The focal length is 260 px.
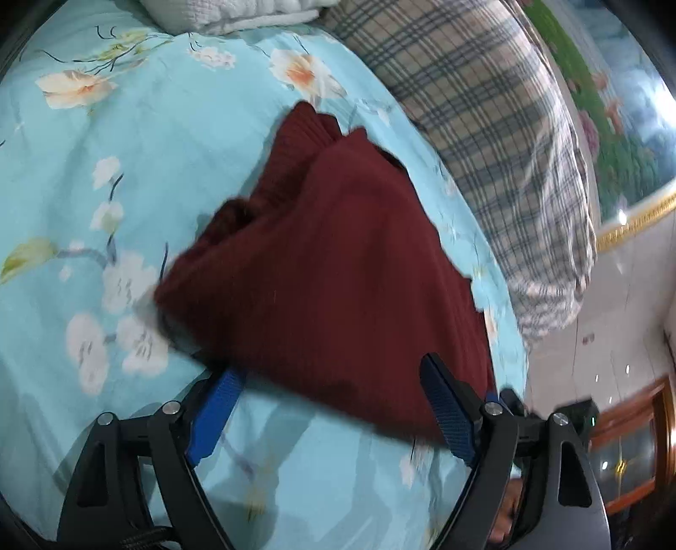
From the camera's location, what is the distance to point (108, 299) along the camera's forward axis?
6.9cm

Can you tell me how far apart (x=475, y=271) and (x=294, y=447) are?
52.5 cm

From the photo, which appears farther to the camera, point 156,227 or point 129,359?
point 156,227

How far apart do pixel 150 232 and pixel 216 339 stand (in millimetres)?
55

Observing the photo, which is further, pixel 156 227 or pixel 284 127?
pixel 284 127

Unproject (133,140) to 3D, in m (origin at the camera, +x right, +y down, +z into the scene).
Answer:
(-0.096, -0.069, 0.083)

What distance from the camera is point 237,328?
0.101m

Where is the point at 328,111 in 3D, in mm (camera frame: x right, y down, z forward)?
(-4, -202, 257)

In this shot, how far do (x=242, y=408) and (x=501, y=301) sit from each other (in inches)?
27.97

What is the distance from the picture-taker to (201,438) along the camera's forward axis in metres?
0.064

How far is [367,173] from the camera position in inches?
7.30

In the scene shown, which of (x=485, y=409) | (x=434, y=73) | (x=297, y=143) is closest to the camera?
(x=485, y=409)

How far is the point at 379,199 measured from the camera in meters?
0.186

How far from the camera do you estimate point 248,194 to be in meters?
0.140

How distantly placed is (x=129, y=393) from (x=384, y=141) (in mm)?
381

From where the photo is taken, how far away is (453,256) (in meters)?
0.424

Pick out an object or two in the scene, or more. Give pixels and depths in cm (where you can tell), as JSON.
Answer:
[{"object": "light blue floral bedsheet", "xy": [126, 177], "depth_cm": 8.1}, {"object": "wooden cabinet", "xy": [633, 445]}, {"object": "dark red knit garment", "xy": [338, 270], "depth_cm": 14.2}]

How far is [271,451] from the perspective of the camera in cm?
10.0
